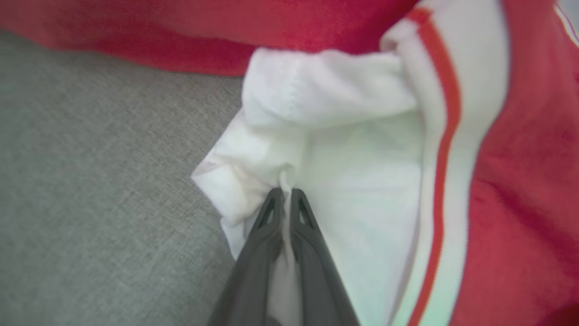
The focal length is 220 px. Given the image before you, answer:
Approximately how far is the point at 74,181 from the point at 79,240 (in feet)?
0.068

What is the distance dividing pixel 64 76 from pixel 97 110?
2.2cm

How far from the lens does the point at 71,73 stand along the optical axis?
8.2 centimetres

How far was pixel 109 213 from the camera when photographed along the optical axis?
73 millimetres

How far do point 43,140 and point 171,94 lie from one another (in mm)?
51

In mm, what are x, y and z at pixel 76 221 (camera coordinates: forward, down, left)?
(73, 14, 73)

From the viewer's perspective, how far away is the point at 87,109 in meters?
0.080

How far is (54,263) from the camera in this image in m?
0.071

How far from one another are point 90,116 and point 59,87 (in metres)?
0.020

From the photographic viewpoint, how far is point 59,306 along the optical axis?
68mm

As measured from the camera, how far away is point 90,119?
79mm

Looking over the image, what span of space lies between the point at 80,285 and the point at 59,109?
0.065m

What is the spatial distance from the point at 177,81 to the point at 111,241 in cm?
6.3

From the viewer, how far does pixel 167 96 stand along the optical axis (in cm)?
8.4

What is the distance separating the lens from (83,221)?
7.3 centimetres

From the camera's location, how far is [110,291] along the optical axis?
0.229ft

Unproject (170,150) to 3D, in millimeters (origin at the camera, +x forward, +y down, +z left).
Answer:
(81, -11, 44)

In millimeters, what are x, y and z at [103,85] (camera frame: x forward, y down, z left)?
(81, -36, 70)
